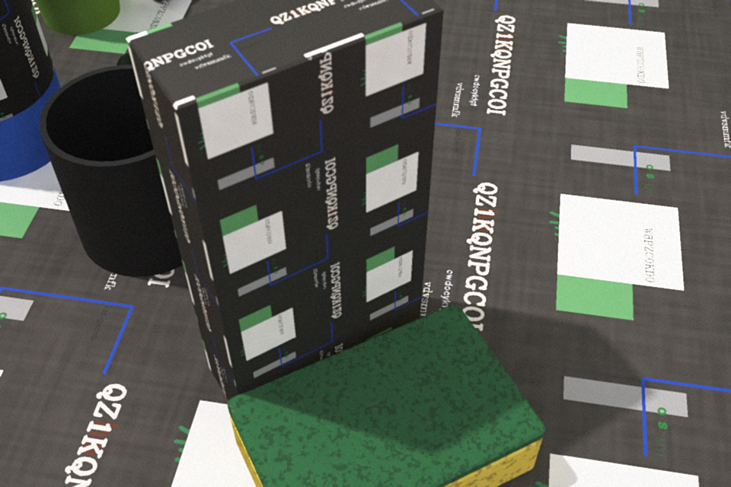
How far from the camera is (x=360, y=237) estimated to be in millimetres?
334

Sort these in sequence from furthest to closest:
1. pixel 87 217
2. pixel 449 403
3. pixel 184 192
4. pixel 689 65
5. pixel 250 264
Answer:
pixel 689 65 → pixel 87 217 → pixel 449 403 → pixel 250 264 → pixel 184 192

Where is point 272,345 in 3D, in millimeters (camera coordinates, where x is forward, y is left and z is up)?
(352, 37, -41)

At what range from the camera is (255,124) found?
266 millimetres

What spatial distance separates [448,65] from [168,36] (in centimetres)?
30.8

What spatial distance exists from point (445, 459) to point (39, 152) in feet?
0.941

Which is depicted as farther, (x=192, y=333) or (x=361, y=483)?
(x=192, y=333)

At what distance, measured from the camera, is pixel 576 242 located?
45.6 centimetres

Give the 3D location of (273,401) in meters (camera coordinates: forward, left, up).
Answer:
(0.358, 0.037, -0.064)

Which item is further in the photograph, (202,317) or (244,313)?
(202,317)

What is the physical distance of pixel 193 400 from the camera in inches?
15.62

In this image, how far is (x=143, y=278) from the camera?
44.2cm

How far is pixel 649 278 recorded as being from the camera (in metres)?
0.441

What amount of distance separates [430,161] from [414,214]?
0.085 feet

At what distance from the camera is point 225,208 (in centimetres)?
28.3

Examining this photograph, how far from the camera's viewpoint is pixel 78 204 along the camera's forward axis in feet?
1.347

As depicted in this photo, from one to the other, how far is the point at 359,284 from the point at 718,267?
20.0 centimetres
